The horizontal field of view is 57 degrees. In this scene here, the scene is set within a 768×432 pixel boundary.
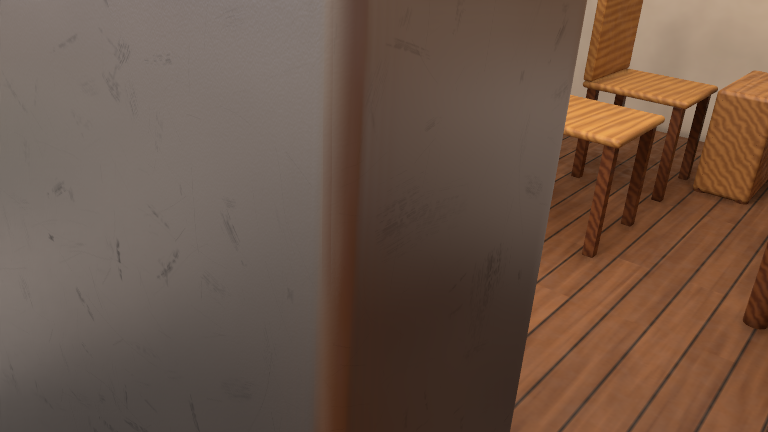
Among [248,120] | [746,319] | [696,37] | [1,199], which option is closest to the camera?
[248,120]

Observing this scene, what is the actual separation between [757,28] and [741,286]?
1.750 metres

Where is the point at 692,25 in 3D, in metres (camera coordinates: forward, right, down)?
(3.630, 1.584, -0.978)

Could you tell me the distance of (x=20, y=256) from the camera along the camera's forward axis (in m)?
0.194

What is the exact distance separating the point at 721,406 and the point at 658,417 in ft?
0.601

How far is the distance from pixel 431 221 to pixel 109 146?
70 mm

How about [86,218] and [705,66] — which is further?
[705,66]

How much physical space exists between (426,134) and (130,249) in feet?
0.242

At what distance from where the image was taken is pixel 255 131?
0.118m

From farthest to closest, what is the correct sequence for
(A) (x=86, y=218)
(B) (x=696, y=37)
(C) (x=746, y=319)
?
(B) (x=696, y=37), (C) (x=746, y=319), (A) (x=86, y=218)

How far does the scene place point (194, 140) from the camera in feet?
0.424

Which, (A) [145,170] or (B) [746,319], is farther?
(B) [746,319]

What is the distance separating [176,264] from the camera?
14.5 centimetres

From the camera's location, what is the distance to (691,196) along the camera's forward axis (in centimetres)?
301.6

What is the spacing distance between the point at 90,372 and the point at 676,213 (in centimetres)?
292.6

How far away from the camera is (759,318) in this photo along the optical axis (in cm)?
205.6

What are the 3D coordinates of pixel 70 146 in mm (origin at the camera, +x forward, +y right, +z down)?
(159, -70, -16)

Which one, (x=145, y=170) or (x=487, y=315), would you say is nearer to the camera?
(x=145, y=170)

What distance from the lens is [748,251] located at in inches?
100.46

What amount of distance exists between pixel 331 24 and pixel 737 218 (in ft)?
10.085

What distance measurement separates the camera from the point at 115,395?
0.182m

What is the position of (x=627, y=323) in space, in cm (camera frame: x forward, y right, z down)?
(205.0, 70.6, 31.2)

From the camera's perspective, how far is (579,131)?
2296mm
